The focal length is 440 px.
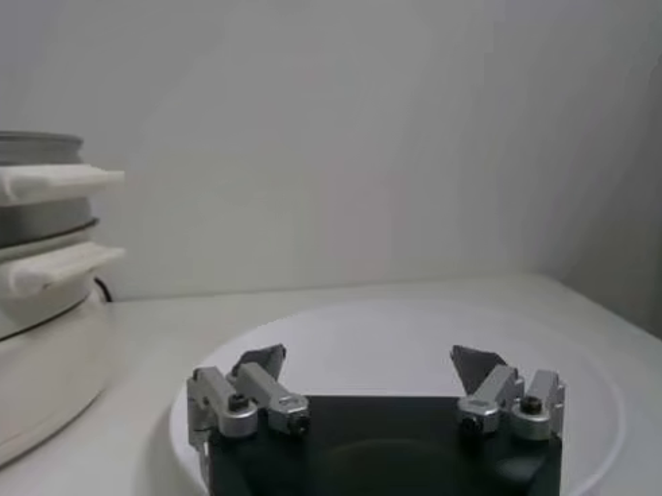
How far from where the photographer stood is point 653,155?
2.027 feet

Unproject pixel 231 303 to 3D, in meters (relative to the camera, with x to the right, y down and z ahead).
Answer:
(-0.138, 0.078, 0.618)

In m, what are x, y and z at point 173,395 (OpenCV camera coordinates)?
(-0.136, 0.128, 0.385)

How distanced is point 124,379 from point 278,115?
376mm

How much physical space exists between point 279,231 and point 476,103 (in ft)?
1.08

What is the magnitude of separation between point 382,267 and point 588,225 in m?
0.32

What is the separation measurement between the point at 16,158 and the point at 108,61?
1.168 ft

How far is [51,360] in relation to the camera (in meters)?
0.33

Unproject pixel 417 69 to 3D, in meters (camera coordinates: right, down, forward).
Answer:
(0.117, -0.240, 0.590)

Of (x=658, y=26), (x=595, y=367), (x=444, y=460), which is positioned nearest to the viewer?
(x=444, y=460)

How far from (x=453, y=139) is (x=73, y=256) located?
48.6cm

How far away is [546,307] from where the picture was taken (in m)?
0.52

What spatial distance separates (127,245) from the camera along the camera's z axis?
0.65 meters

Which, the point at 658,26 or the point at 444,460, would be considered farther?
the point at 658,26

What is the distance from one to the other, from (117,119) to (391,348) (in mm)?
482

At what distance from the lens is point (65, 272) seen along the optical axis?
29.8 cm

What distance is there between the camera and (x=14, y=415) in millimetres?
304

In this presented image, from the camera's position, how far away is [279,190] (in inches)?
24.73

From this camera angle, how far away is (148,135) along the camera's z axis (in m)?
0.62

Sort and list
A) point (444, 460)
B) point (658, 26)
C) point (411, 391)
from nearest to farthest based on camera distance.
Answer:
point (444, 460)
point (411, 391)
point (658, 26)

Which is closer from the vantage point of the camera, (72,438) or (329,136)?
(72,438)

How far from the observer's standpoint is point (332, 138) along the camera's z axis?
61.1 centimetres

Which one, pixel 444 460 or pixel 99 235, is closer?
pixel 444 460
